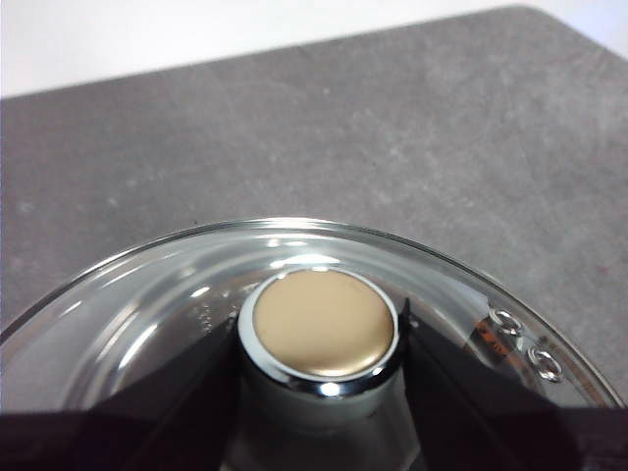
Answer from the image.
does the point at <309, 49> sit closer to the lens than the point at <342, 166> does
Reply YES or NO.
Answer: NO
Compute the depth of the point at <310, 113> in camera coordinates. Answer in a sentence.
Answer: Judging by eye, the point at <310, 113> is 58.4cm from the camera.
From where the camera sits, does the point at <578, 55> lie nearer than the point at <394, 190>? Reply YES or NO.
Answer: NO
